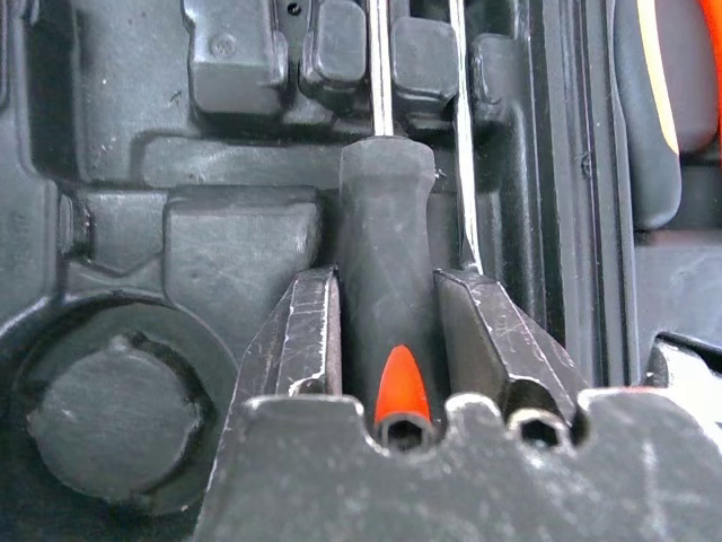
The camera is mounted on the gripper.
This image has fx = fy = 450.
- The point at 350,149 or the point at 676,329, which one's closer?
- The point at 676,329 and the point at 350,149 differ in depth, and the closer of them is the point at 350,149.
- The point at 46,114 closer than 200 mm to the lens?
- Yes.
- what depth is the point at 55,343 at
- The scene depth at the point at 55,343 is 96 mm.
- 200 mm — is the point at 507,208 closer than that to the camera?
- Yes.
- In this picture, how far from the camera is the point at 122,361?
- Relative to the camera, the point at 122,361 sits at a depth of 97 mm.
